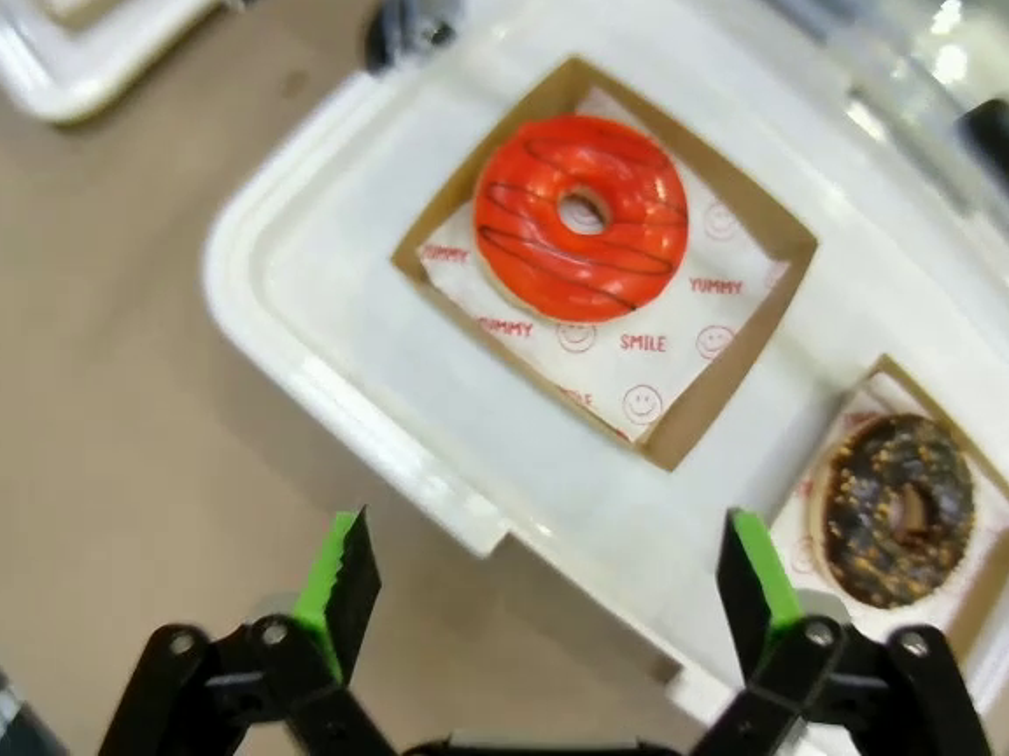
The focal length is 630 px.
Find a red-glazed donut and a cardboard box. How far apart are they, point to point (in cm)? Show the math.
Red-glazed donut: pixel (580, 279), depth ≈ 24.8 cm
Cardboard box: pixel (783, 238), depth ≈ 27.5 cm
Difference across the image ≈ 10.0 cm
Depth difference = 27.5 - 24.8 = 2.7 cm
Distance = sqrt(difference across the image^2 + depth difference^2) = sqrt(10.0^2 + 2.7^2) = 10.4 cm
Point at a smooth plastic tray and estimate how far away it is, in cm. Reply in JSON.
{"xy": [305, 287], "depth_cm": 26.5}
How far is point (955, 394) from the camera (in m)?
0.299
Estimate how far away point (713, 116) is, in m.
0.303
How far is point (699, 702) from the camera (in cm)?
24.4
